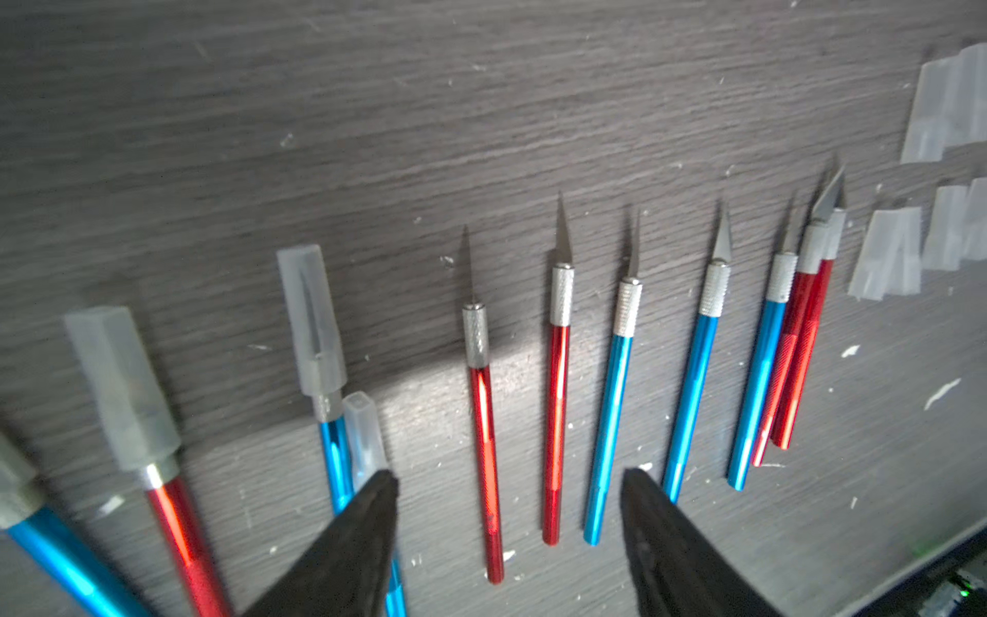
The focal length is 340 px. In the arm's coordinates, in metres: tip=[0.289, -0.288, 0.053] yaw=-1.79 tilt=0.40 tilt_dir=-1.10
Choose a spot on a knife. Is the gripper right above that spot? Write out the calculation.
Knife: at (334, 459)
Going straight down, the gripper lands at: (474, 427)
Error right in the image ≈ -0.046 m
Error up in the image ≈ 0.000 m
Image right, in the arm's axes = (cos(yaw), sin(yaw)) = (cos(-1.79), sin(-1.79)) = (-0.217, -0.976)
Image up, in the arm's axes = (-sin(yaw), cos(yaw)) = (0.976, -0.217)
Move = error right × image right + error up × image up = -0.046 × (-0.217, -0.976) + 0.000 × (0.976, -0.217) = (0.010, 0.045) m
Target = tip + move = (0.289, -0.288) + (0.010, 0.045) = (0.299, -0.243) m
Distance to move = √(0.010² + 0.045²) = 0.046 m
Lined up (within 0.02 m)? 0.046 ≥ 0.02, so no
